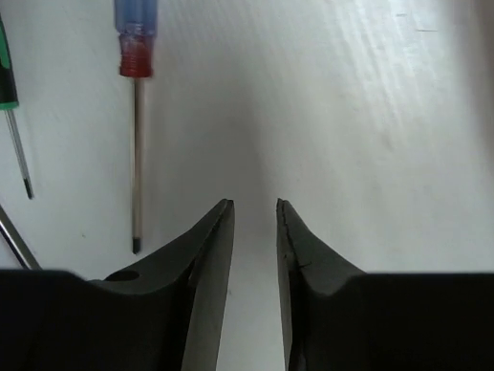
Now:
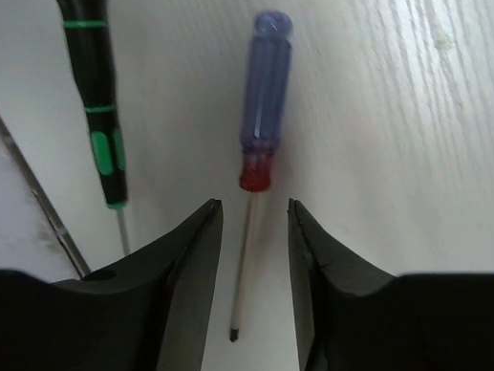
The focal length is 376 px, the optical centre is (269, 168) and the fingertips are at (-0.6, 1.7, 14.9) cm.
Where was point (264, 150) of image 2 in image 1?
[137, 34]
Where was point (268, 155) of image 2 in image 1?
[143, 39]
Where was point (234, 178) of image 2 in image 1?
[114, 66]
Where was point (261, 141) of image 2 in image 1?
[133, 24]
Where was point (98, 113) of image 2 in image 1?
out of view
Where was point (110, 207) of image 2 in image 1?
out of view
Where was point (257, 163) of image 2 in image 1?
[133, 48]
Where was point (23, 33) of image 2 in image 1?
out of view
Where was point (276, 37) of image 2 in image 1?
out of view
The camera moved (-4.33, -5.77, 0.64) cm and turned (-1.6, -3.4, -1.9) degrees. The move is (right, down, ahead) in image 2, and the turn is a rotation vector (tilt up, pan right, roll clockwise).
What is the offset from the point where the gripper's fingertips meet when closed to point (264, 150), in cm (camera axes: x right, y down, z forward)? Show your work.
Same point in image 1: (137, 34)
Lens distortion: small
Corrected for the turn = (137, 34) rotated by (1.6, 3.4, 1.9) degrees = (165, 21)
Parallax in y = 21 - 150 = -129 px
Pixels from centre = 21 - 168 = -147 px
Depth = (focal length * move down - pixels from centre * move ahead) / parallax = (376 * (-5.77) - (-147) * 0.64) / (-129) = (-2169.52 - (-94.08)) / (-129) = -2075.44 / (-129) = 16.1 cm
Right of the camera = (x - centre x) * depth / focal length = (264 - 269) * 16.1 / 376 = -0.2 cm
Down from the camera = (y - centre y) * depth / focal length = (150 - 168) * 16.1 / 376 = -0.8 cm
Offset = (right, down, depth) - fingertips = (-0.2, -0.8, 16.1) - (-0.6, 1.7, 14.9) = (0.4, -2.5, 1.2) cm
Between the fingers? no
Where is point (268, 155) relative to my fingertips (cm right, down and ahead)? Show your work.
Same point in image 1: (143, 39)
Lens distortion: small
Corrected for the turn = (143, 39) rotated by (1.6, 3.4, 1.9) degrees = (171, 26)
Parallax in y = 26 - 155 = -129 px
Pixels from centre = 26 - 168 = -142 px
Depth = (focal length * move down - pixels from centre * move ahead) / parallax = (376 * (-5.77) - (-142) * 0.64) / (-129) = (-2169.52 - (-90.88)) / (-129) = -2078.64 / (-129) = 16.1 cm
Right of the camera = (x - centre x) * depth / focal length = (268 - 269) * 16.1 / 376 = 0.0 cm
Down from the camera = (y - centre y) * depth / focal length = (155 - 168) * 16.1 / 376 = -0.6 cm
Offset = (right, down, depth) - fingertips = (0.0, -0.6, 16.1) - (-0.6, 1.7, 14.9) = (0.6, -2.3, 1.2) cm
Between the fingers? no
